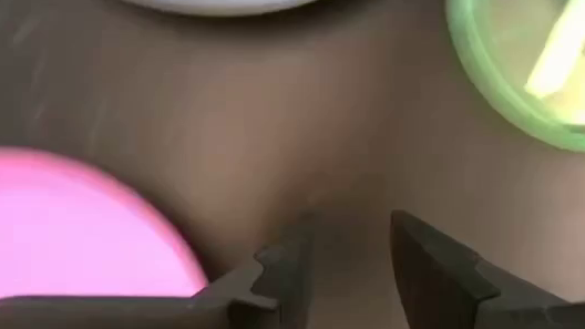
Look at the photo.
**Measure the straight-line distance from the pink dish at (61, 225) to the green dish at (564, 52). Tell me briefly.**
Estimated: 28.6 cm.

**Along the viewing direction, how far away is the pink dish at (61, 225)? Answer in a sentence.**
I'd estimate 17.7 cm.

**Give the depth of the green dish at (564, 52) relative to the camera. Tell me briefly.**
Roughly 19.8 cm from the viewpoint.

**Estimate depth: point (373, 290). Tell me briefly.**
Approximately 18.8 cm.

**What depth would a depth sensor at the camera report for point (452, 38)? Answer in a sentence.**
It's 19.7 cm away.

